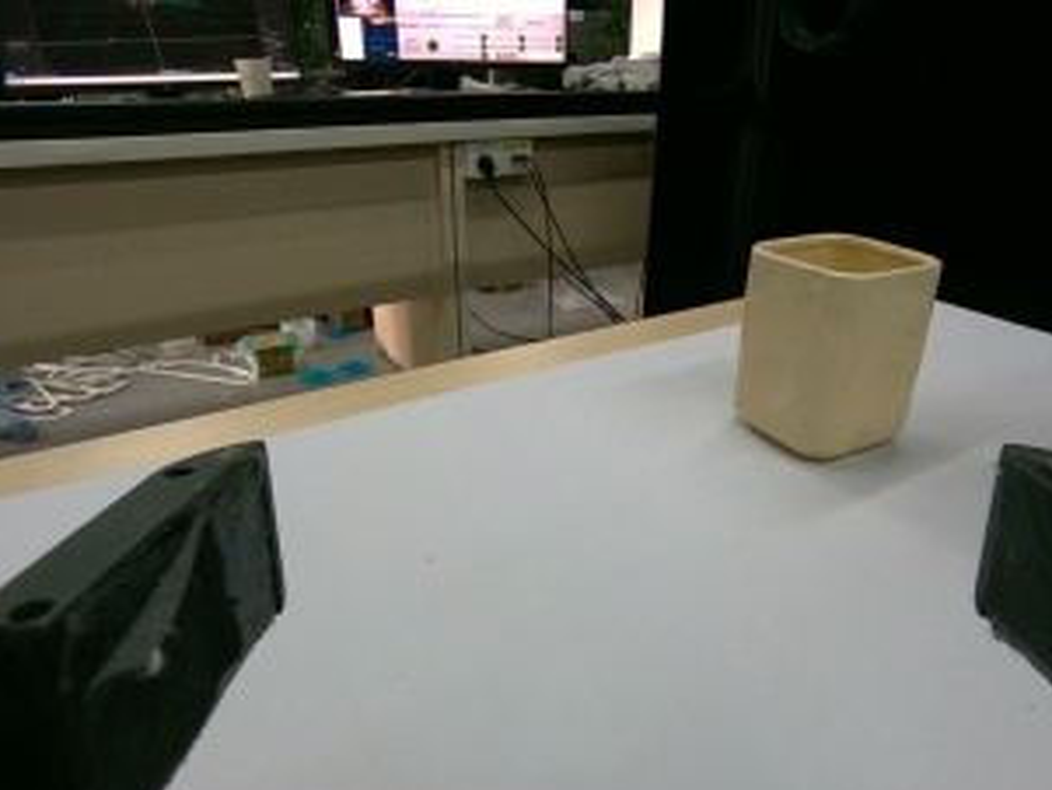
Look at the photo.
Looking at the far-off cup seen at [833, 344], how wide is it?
0.10 metres
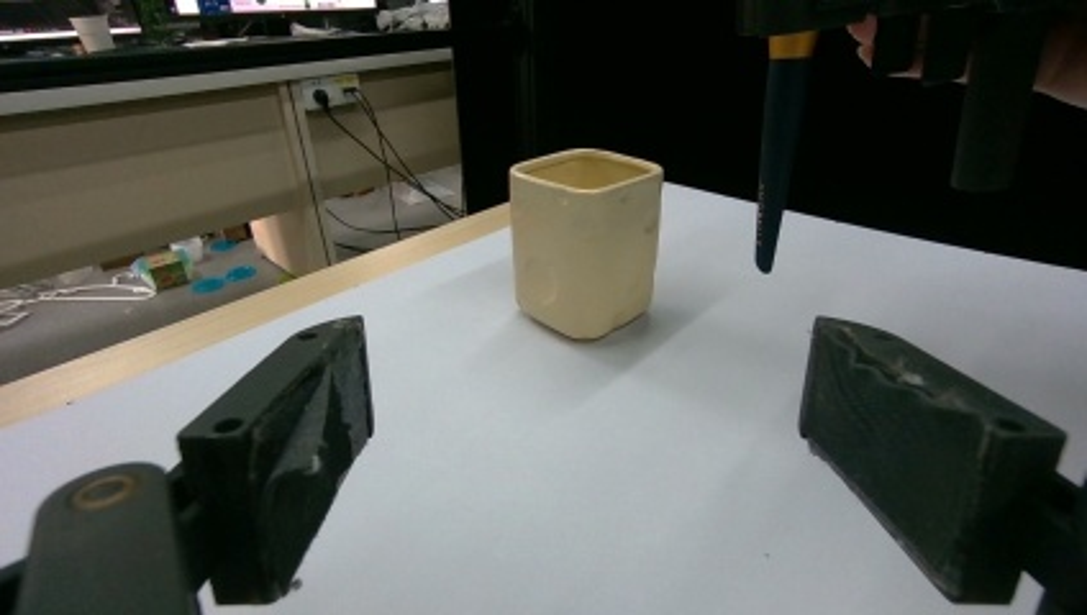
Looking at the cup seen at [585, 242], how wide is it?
0.10 metres
